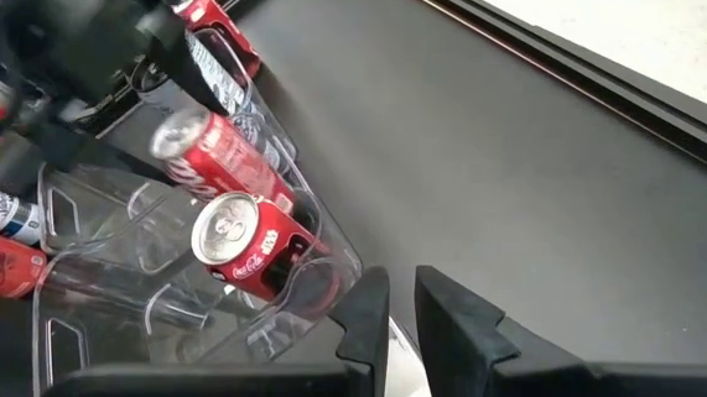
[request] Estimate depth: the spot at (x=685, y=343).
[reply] 9.6 in
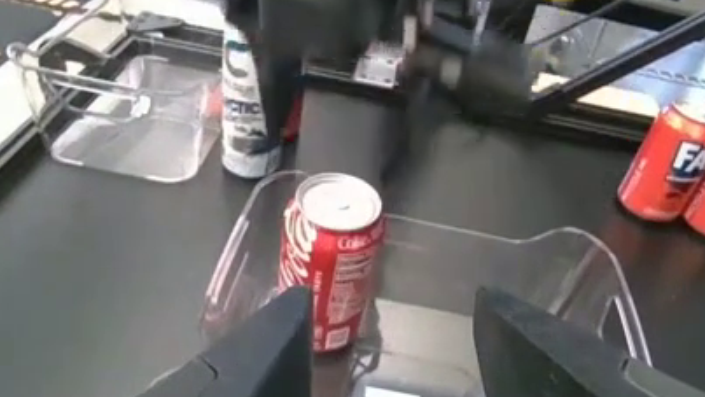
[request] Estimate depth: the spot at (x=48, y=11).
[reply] 105.2 in
